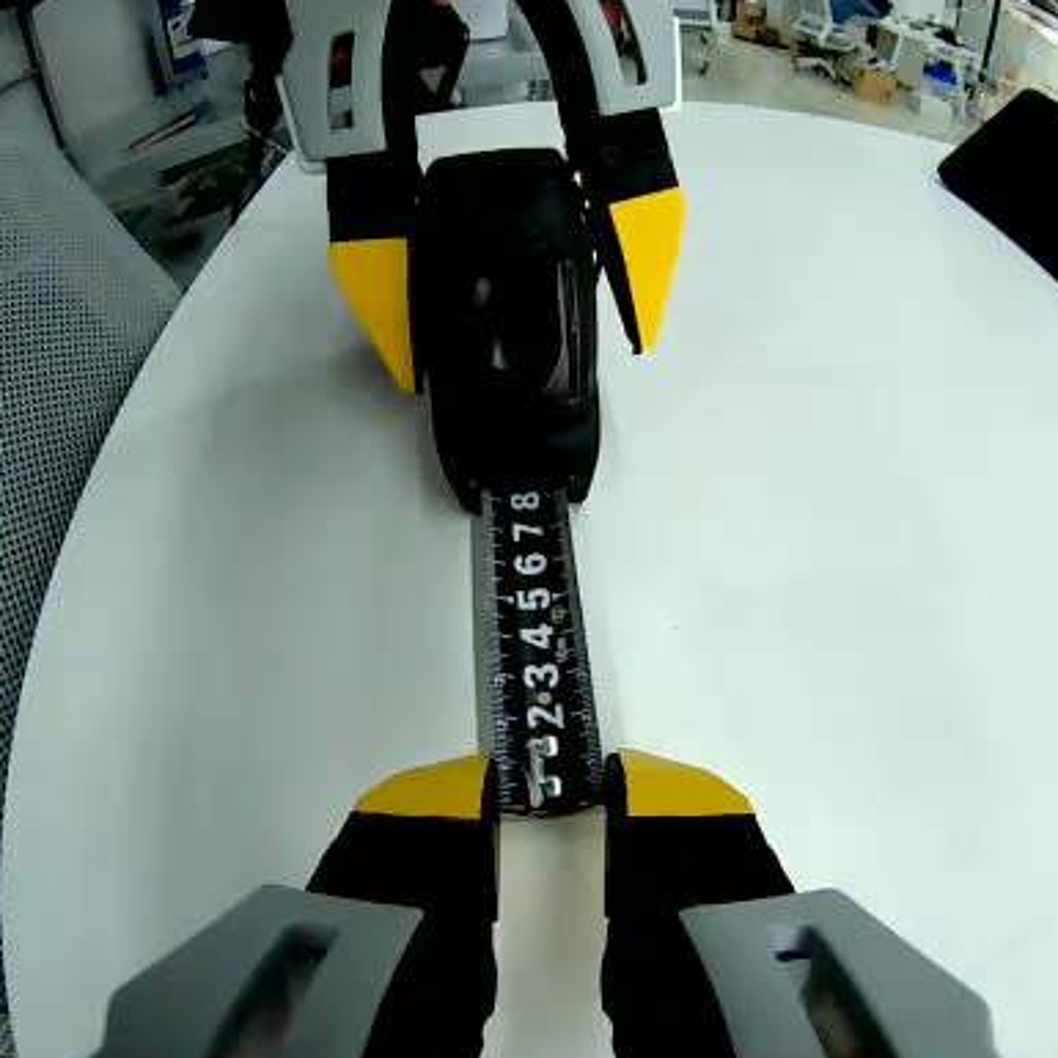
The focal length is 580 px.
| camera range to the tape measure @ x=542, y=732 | 12 centimeters |
